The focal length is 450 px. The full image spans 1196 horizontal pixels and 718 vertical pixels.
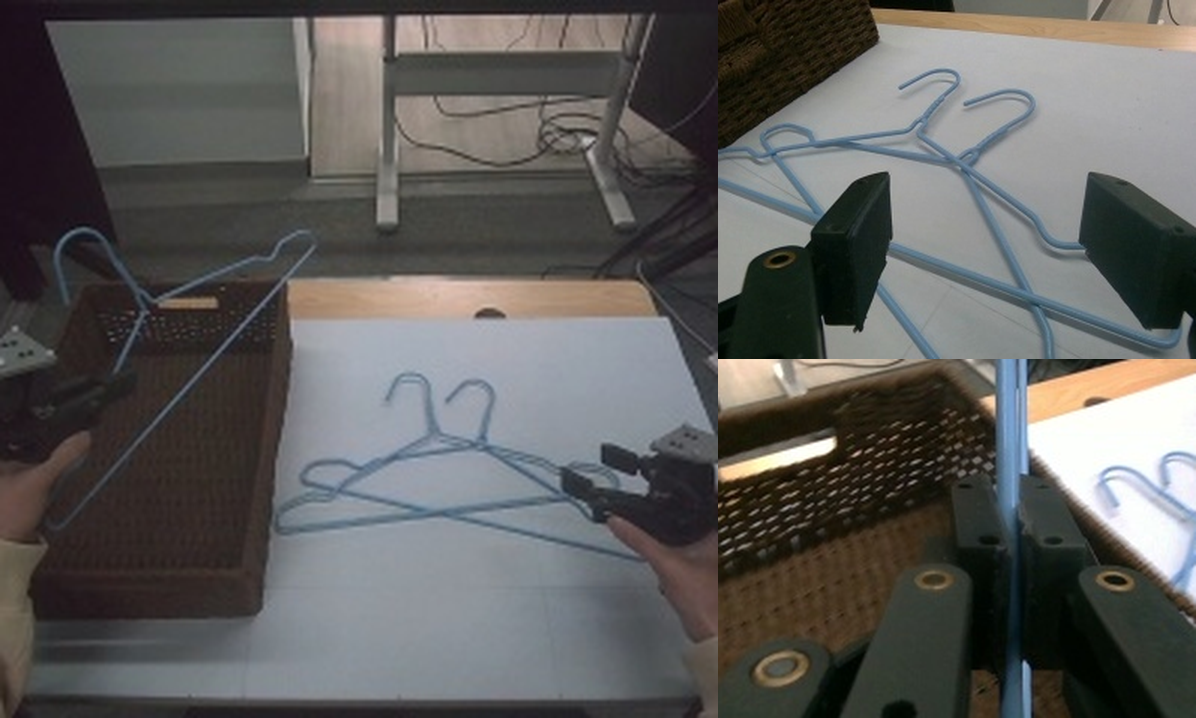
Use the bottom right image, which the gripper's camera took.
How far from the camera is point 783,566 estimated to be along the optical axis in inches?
13.55

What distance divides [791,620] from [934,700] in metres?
0.28

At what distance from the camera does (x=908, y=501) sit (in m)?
0.40

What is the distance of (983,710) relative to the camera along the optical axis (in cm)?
27.8

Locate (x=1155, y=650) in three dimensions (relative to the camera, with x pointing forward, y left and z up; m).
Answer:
(0.062, -0.028, -0.016)

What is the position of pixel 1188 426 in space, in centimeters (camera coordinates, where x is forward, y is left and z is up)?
(52.8, -27.2, 13.1)

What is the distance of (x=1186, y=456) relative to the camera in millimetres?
487

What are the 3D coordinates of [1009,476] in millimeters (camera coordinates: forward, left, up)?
(106, -12, 14)

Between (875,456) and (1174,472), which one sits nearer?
(875,456)

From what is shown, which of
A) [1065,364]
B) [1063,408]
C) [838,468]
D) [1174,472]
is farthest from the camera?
[1065,364]

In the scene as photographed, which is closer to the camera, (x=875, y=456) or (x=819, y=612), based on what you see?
(x=819, y=612)

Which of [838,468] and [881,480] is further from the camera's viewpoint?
[881,480]

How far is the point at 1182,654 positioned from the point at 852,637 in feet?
0.89

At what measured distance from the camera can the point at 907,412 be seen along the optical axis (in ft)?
1.13

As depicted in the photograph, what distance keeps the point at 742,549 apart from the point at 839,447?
107mm

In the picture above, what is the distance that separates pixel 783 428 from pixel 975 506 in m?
0.24

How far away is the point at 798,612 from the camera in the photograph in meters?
0.32

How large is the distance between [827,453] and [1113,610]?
296 mm

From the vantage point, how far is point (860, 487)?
37.3 centimetres

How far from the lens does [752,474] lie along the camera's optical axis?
0.31 m

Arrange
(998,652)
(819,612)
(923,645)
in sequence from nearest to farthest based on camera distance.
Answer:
1. (923,645)
2. (998,652)
3. (819,612)

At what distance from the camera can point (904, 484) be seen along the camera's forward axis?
39.6 cm

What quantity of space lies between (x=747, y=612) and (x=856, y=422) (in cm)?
15.3
